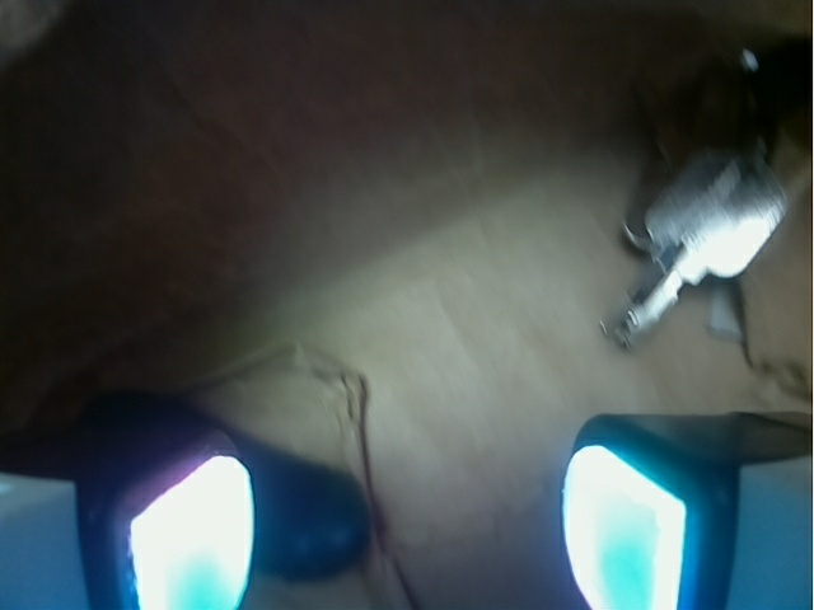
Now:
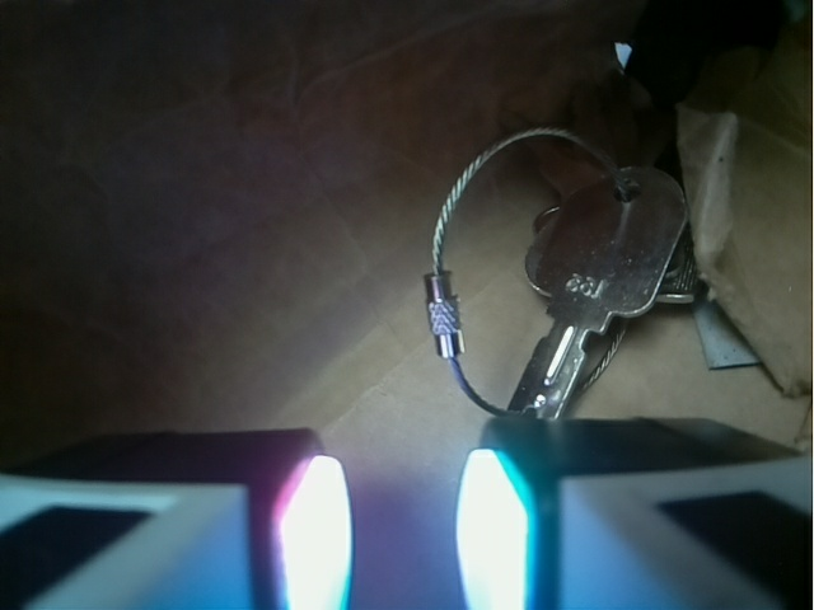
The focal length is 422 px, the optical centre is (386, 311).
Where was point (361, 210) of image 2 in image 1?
[497, 118]
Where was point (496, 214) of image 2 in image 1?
[597, 157]
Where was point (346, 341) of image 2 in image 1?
[447, 223]
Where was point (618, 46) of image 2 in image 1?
[746, 52]
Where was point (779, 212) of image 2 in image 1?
[804, 238]
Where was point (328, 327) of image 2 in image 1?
[437, 207]
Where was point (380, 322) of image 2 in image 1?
[478, 216]
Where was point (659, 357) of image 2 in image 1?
[677, 310]
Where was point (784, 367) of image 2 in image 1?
[758, 348]
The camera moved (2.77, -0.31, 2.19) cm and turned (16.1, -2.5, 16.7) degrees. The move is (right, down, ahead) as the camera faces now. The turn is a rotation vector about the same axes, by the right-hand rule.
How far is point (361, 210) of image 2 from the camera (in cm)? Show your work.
Match in image 1: (497, 118)
Lens distortion: small
Without the rotation = (497, 118) rotated by (-16.1, 2.5, -16.7) degrees = (467, 222)
Parallax in x = 467 - 361 = 106 px
Pixels from centre = 467 - 386 = 81 px
Depth = (focal length * move right - pixels from centre * move ahead) / parallax = (422 * 2.77 - 81 * 2.19) / 106 = (1168.94 - 177.39) / 106 = 991.55 / 106 = 9.4 cm
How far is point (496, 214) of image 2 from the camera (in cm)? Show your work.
Match in image 1: (597, 157)
Lens distortion: small
Without the rotation = (597, 157) rotated by (-16.1, 2.5, -16.7) degrees = (569, 226)
Parallax in x = 569 - 496 = 73 px
Pixels from centre = 569 - 386 = 183 px
Depth = (focal length * move right - pixels from centre * move ahead) / parallax = (422 * 2.77 - 183 * 2.19) / 73 = (1168.94 - 400.77) / 73 = 768.17 / 73 = 10.5 cm
